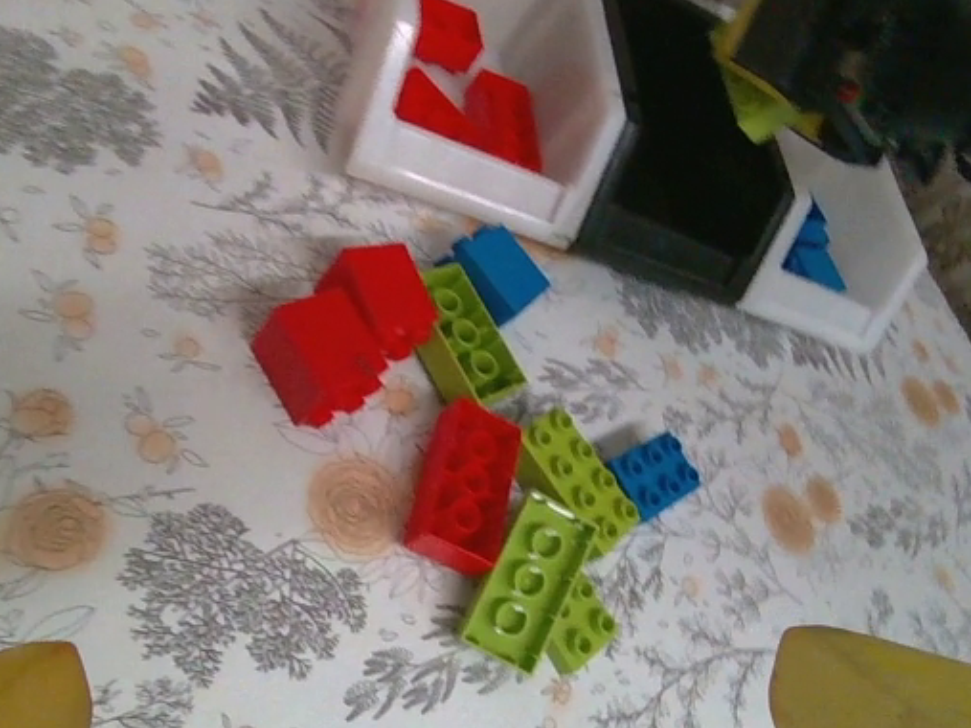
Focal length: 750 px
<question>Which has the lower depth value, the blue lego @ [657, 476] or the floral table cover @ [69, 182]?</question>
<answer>floral table cover</answer>
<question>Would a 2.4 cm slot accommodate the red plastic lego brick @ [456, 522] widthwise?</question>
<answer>No</answer>
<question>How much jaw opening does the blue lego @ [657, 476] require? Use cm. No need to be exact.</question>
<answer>3</answer>
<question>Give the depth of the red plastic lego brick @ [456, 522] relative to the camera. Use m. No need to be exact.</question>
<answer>0.28</answer>
